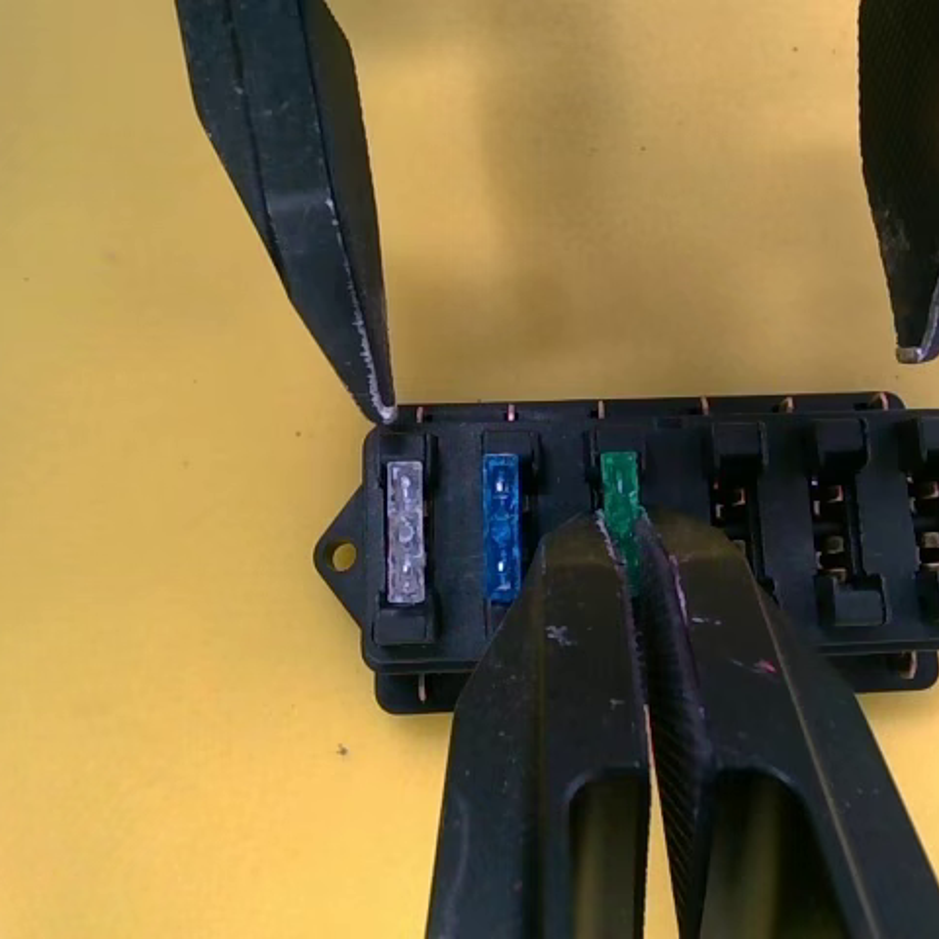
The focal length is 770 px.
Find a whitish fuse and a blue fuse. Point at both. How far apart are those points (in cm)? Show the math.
Whitish fuse: at (405, 536), depth ≈ 10.3 cm
Blue fuse: at (501, 529), depth ≈ 10.4 cm
Offset in the image plane ≈ 1.3 cm
Depth offset = 10.4 - 10.3 = 0.1 cm
Distance = √(offset in the image plane² + depth offset²) = √(1.3² + 0.1²) = 1.3 cm
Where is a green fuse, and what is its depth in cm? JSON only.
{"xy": [617, 486], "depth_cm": 10.7}
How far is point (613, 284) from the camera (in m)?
0.14
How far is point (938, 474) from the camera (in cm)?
11.0
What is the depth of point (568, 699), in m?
0.06
